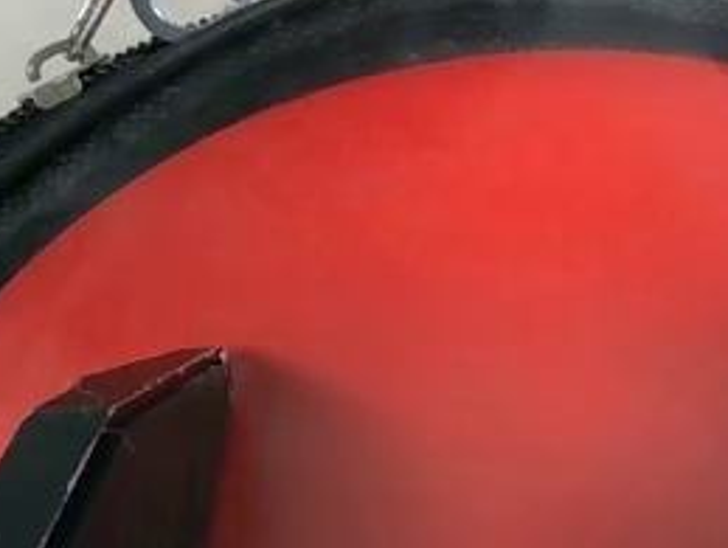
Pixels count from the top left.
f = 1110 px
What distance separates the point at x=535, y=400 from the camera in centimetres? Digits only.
10.4

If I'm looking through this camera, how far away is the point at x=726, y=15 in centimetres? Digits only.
12.2

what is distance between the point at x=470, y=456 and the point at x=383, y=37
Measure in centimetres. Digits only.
4.8

